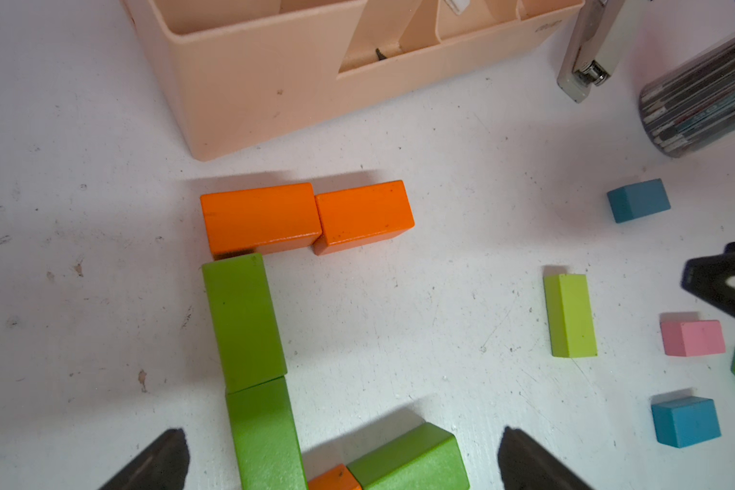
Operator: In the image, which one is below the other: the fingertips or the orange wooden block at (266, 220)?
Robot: the fingertips
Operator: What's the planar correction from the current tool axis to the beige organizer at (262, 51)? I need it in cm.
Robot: 3.1 cm left, 10.1 cm up
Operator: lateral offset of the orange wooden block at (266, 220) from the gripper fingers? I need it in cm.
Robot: 3.8 cm left
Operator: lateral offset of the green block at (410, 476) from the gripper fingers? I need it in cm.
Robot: 3.8 cm right
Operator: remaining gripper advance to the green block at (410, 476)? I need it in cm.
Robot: 4.3 cm
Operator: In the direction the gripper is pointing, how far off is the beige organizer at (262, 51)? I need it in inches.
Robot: 3.5 in
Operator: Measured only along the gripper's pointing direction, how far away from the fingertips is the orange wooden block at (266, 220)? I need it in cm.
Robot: 9.8 cm
